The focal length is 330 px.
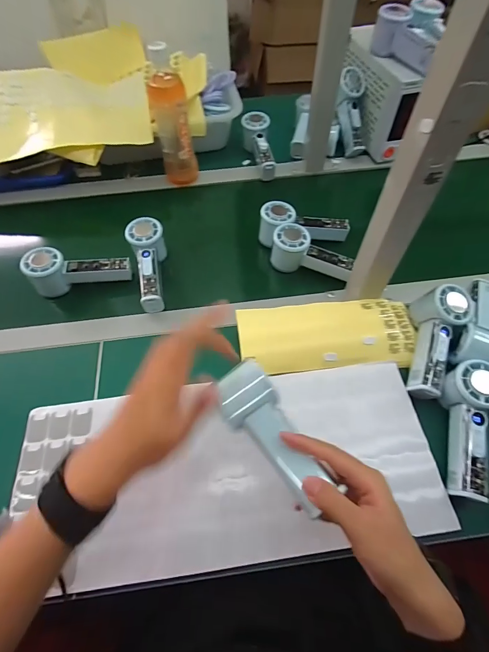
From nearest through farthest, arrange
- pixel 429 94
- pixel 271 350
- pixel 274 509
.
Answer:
pixel 429 94 < pixel 274 509 < pixel 271 350

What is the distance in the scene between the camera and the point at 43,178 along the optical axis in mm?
677

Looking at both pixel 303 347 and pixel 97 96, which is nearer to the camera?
pixel 303 347

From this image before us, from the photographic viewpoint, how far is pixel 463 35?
0.237m

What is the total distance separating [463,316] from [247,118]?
1.822 feet

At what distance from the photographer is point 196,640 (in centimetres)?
34.6

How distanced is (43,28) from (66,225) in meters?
0.435

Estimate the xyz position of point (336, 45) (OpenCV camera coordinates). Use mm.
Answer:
(141, -431, 509)

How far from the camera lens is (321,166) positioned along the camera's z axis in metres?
0.661

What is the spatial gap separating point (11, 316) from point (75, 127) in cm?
49.2

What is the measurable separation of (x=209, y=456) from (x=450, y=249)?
0.686 m

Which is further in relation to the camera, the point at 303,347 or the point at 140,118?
the point at 140,118

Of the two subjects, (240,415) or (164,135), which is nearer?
(240,415)

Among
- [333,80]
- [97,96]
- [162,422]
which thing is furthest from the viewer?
[97,96]

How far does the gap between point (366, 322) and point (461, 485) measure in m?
0.212

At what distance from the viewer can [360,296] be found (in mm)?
469

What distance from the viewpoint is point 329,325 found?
45.7 cm

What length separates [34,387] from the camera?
1.811 feet

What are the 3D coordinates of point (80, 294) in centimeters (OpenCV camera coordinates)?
(-27.2, -5.2, 55.2)

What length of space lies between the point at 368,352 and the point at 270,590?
301mm

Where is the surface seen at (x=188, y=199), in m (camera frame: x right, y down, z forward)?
(-0.124, -0.282, 0.739)

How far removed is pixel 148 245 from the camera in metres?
0.520

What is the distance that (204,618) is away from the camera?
0.356 meters
